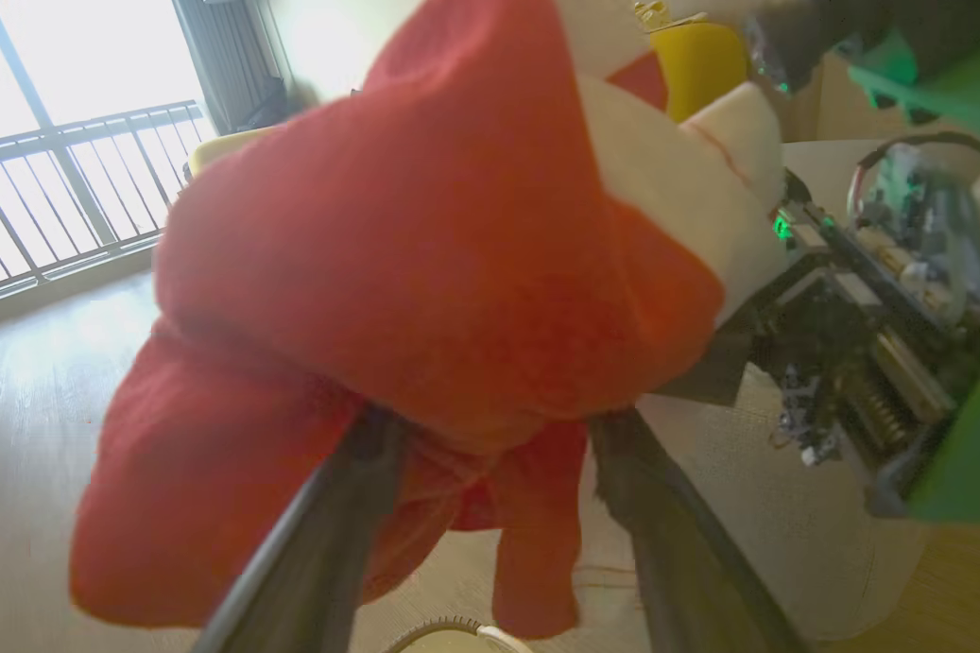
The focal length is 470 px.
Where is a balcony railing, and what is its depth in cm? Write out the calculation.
Pixel: (33, 201)
Opposite edges: (41, 130), (73, 267)
Span in the image = √((73 − 41)² + (267 − 130)²) = 141 px
Actual span ≈ 82.9 cm
Depth = focal length × actual span ÷ span in the image = 470 × 82.9 ÷ 141 = 276.3 cm
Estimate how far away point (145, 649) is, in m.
0.639
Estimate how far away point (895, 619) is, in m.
0.507
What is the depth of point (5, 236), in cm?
260.1
